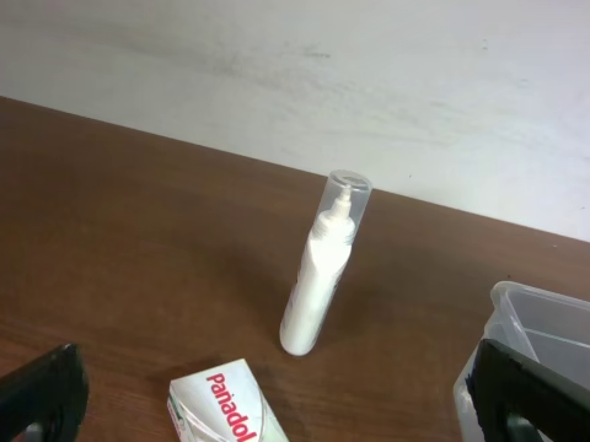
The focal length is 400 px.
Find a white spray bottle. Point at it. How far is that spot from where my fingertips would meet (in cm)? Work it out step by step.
Where the fingertips would meet: at (279, 362), depth ≈ 9.5 cm
White spray bottle: at (348, 188), depth ≈ 25.6 cm
Forward = object depth − fingertip depth = 25.6 − 9.5 = 16.1 cm
Right of the fingertips ≈ 4.3 cm
Down from the fingertips ≈ -5.5 cm
Distance = √(forward² + right² + down²) = √(16.1² + 4.3² + (-5.5)²) = 17.5 cm
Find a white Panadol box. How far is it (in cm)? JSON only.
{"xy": [216, 404], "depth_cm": 23.0}
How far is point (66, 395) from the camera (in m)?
0.087
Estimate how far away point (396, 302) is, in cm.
39.8
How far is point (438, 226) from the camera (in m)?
0.566
